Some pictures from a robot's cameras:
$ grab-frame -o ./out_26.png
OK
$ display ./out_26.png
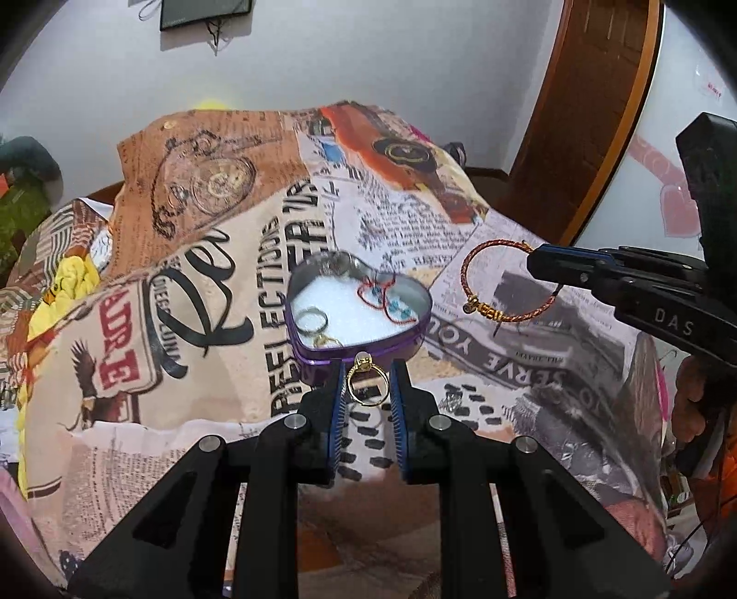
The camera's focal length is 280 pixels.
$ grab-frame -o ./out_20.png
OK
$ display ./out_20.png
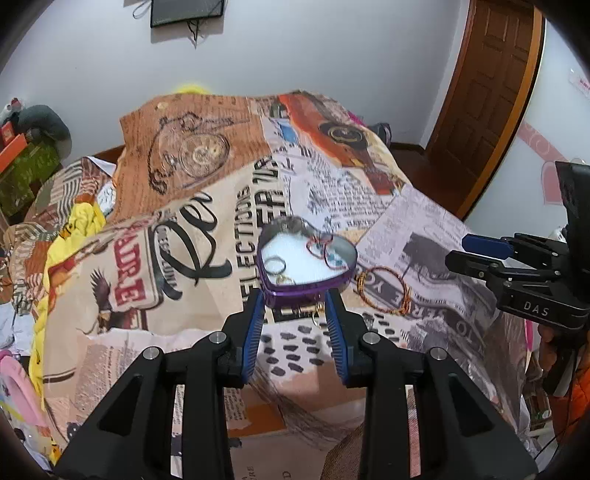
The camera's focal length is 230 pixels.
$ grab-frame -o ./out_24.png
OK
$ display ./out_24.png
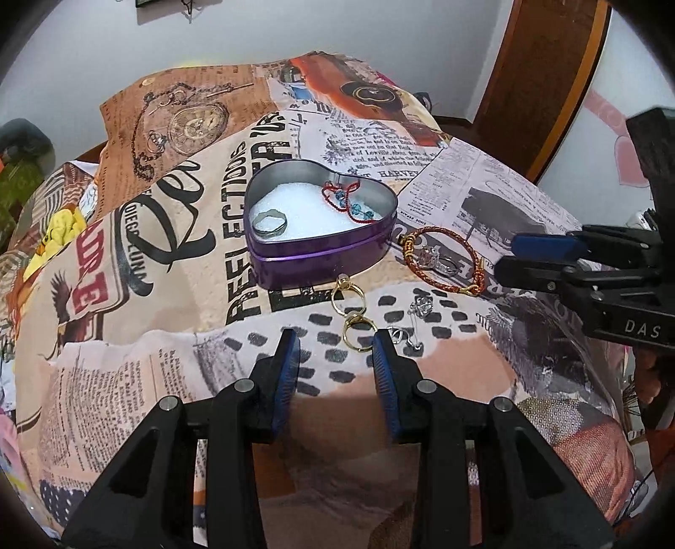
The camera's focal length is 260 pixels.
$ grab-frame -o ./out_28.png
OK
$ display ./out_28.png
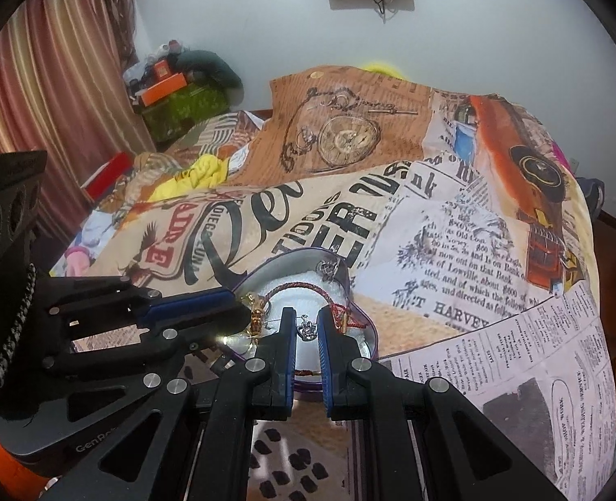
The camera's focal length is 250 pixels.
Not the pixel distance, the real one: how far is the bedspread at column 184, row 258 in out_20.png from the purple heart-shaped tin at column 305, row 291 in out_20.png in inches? About 6.1 inches
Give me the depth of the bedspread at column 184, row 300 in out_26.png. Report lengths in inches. About 8.2 inches
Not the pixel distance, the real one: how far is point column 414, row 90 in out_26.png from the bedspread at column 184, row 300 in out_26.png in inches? About 64.0 inches
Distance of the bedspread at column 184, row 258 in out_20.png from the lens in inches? About 9.7 inches
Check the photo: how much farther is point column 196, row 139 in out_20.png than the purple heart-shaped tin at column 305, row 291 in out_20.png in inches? About 11.9 inches
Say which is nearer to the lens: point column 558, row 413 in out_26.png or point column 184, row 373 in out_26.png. Point column 558, row 413 in out_26.png
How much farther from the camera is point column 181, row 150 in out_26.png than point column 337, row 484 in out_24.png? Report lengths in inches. 12.6 inches
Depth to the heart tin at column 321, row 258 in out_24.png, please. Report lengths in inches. About 5.4 inches
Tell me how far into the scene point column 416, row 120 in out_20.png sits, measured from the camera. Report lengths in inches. About 67.8 inches
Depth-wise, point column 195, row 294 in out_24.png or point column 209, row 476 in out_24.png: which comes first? Point column 209, row 476 in out_24.png
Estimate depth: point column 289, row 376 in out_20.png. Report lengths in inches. About 5.7 inches
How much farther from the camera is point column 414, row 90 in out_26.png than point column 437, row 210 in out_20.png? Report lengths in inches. 36.5 inches
